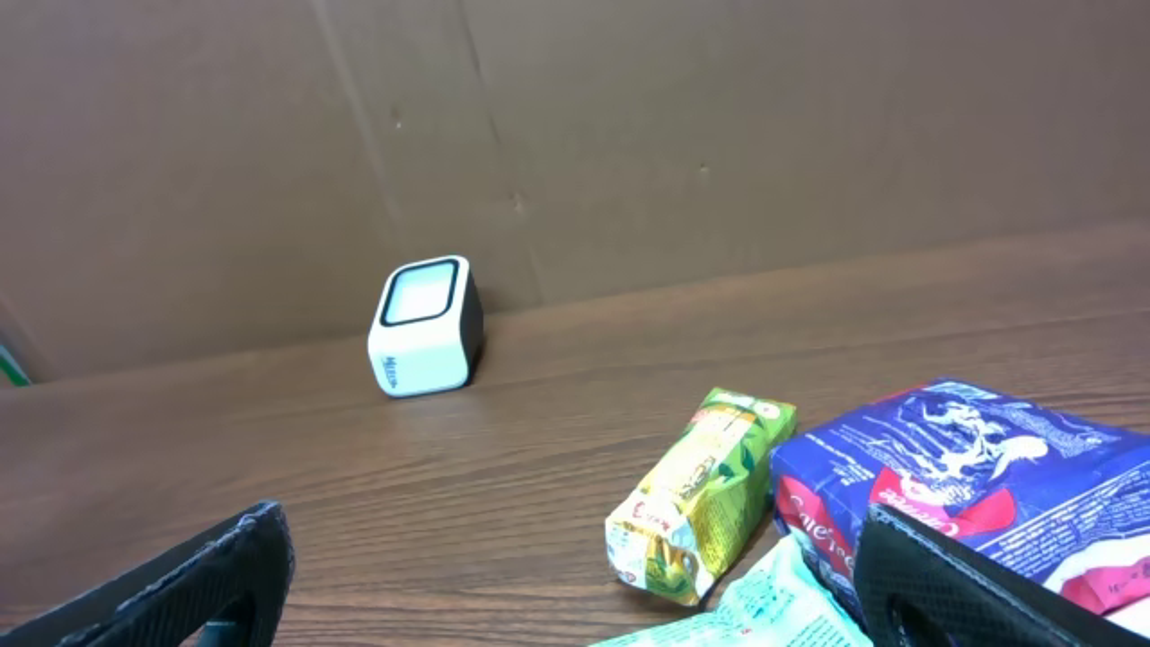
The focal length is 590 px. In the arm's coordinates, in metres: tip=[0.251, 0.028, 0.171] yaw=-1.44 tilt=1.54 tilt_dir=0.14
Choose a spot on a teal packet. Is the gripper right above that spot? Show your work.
Teal packet: pixel (777, 610)
Where the gripper would land: below the picture
Gap right in the picture: about 0.052 m
Gap up in the picture: about 0.093 m
Picture right, in the arm's axes = (cos(yaw), sin(yaw)) = (cos(-1.44), sin(-1.44)) = (0.130, -0.991)
Picture up, in the arm's axes = (-sin(yaw), cos(yaw)) = (0.991, 0.130)
Move = gap right * picture right + gap up * picture up = 0.052 * (0.130, -0.991) + 0.093 * (0.991, 0.130) = (0.099, -0.039) m
New position = tip + move = (0.251, 0.028) + (0.099, -0.039) = (0.350, -0.011) m
Distance to move = sqrt(0.099^2 + (-0.039)^2) = 0.106 m
Lined up (within 0.02 m)? 0.106 >= 0.02, so no
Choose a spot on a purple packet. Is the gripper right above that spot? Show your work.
Purple packet: pixel (1019, 477)
Where the gripper would land: below the picture
Gap right in the picture: about 0.140 m
Gap up in the picture: about 0.091 m
Picture right, in the arm's axes = (cos(yaw), sin(yaw)) = (cos(-1.44), sin(-1.44)) = (0.130, -0.991)
Picture up, in the arm's axes = (-sin(yaw), cos(yaw)) = (0.991, 0.130)
Move = gap right * picture right + gap up * picture up = 0.140 * (0.130, -0.991) + 0.091 * (0.991, 0.130) = (0.108, -0.127) m
New position = tip + move = (0.251, 0.028) + (0.108, -0.127) = (0.359, -0.099) m
Distance to move = sqrt(0.108^2 + (-0.127)^2) = 0.167 m
Lined up (within 0.02 m)? 0.167 >= 0.02, so no
